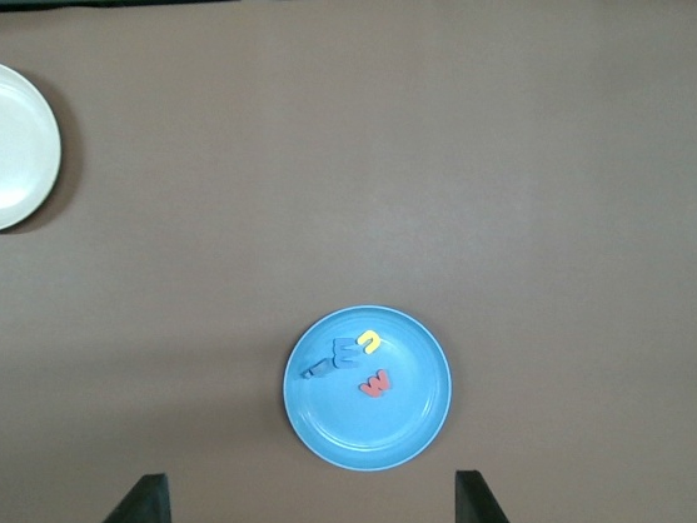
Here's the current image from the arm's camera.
[INFO] the blue plate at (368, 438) sideways distance from gripper: Right 1.7 inches.
[INFO] fingertips to the blue plate along approach axis: 16.1 inches.
